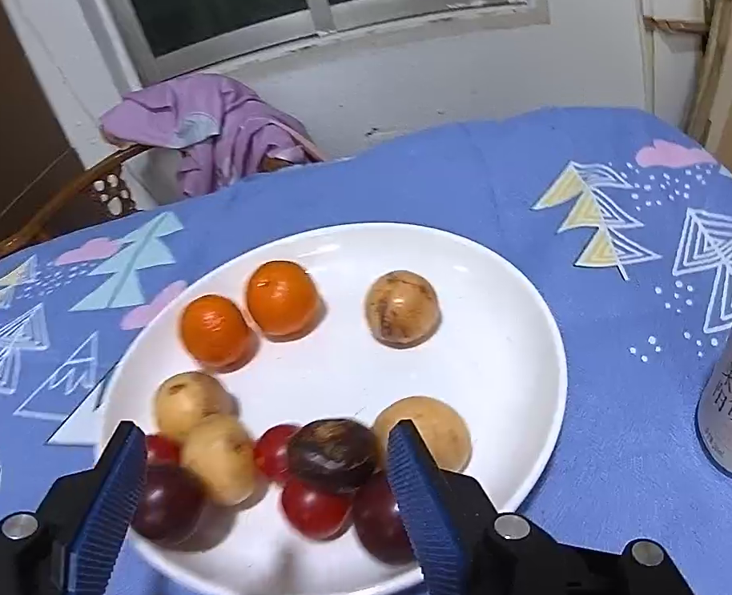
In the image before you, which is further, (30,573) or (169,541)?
(169,541)

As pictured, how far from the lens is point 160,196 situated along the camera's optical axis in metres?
1.352

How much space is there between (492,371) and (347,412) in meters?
0.083

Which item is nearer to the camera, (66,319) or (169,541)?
(169,541)

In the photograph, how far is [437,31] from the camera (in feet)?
3.681

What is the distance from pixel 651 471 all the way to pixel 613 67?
1299mm

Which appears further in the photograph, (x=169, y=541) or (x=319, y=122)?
(x=319, y=122)

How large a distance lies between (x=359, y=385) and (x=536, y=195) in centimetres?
22.8

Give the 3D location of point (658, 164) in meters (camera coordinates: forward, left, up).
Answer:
(0.373, -0.267, 0.115)

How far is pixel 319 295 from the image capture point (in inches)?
13.31

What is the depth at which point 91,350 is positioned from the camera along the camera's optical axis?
1.166 feet

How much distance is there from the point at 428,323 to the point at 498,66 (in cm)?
111.9

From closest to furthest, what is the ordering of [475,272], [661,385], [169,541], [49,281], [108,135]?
1. [169,541]
2. [661,385]
3. [475,272]
4. [49,281]
5. [108,135]

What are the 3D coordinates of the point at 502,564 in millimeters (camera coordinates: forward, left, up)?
(70, -24, -43)

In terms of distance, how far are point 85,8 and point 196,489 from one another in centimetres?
135.7

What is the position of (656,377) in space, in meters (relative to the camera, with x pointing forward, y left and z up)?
(0.246, -0.169, -0.044)

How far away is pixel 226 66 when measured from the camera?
1213 mm

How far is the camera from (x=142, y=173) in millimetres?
1299

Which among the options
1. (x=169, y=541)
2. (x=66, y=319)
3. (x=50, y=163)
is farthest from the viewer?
(x=50, y=163)

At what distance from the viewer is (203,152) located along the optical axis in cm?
97.2

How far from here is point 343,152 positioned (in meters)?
1.326

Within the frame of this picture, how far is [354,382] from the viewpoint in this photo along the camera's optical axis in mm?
282
